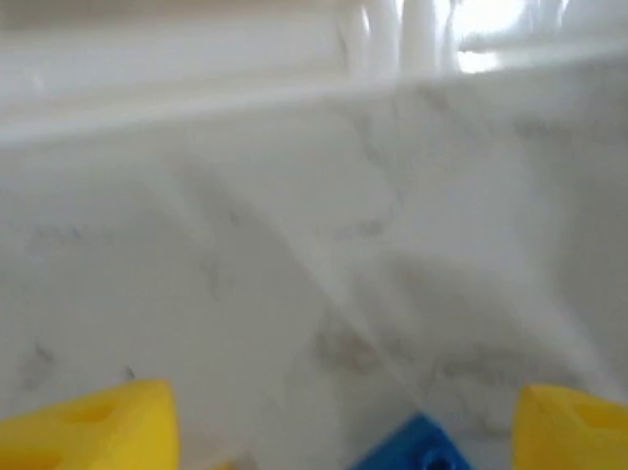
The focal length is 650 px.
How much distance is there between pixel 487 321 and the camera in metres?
0.207

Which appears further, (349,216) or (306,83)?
(349,216)

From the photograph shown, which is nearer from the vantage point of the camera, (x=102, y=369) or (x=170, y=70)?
(x=170, y=70)

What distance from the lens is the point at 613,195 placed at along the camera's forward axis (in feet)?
0.701

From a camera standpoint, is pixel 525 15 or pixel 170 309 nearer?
pixel 525 15

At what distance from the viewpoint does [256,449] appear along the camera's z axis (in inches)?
7.81

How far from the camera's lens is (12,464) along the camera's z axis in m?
0.074

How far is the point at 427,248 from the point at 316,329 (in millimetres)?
44

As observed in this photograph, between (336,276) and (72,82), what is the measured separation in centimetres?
9.4

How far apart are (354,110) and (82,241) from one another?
93mm

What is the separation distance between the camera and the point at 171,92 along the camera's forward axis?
0.167m

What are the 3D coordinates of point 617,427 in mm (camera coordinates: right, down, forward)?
(36, 23, 77)

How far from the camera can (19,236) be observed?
19.5 centimetres

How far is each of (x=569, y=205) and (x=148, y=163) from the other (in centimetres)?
13.6

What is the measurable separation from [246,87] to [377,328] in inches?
3.32

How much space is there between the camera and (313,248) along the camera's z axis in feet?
0.667

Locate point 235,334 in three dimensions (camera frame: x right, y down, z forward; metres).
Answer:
(-0.024, 0.030, 0.200)

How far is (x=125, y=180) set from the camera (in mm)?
199

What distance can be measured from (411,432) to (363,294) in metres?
0.043

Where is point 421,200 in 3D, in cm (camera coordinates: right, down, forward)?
(3.4, -1.1, 20.7)

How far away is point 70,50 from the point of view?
15.4cm
